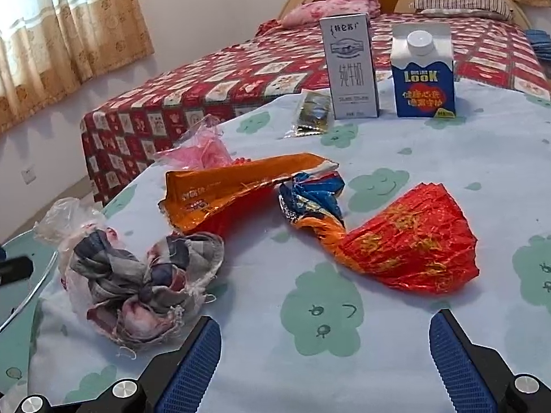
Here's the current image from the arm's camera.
The real-world width of the red wrapper located at (418,243) is close to 2.3 inches.
